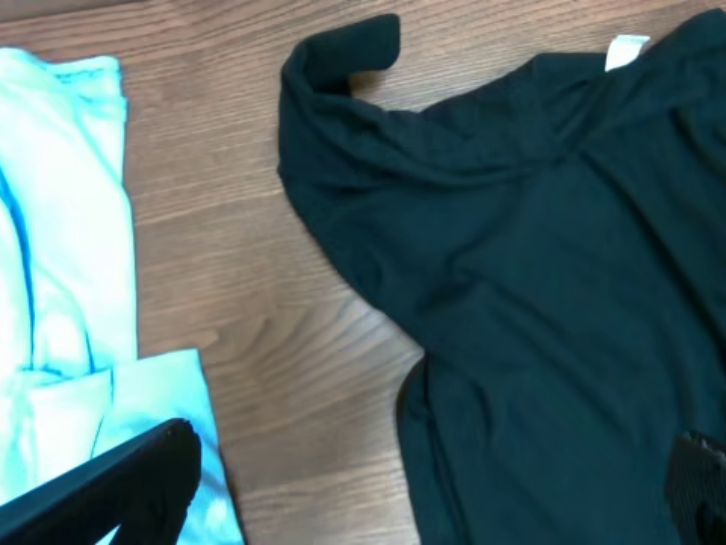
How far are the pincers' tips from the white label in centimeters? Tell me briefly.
My estimate: 40.2 centimetres.

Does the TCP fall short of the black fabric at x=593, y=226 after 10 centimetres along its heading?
yes

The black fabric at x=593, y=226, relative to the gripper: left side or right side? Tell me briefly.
Confirmed: right.

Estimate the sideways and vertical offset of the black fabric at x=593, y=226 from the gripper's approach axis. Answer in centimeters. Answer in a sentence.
Go 12.6 centimetres right and 6.7 centimetres down.

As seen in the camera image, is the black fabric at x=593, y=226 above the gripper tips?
Yes.

